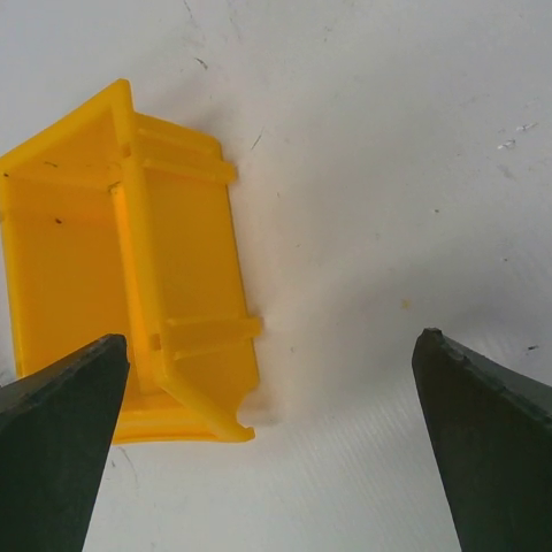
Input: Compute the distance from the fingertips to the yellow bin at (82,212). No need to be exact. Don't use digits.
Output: twenty-three centimetres
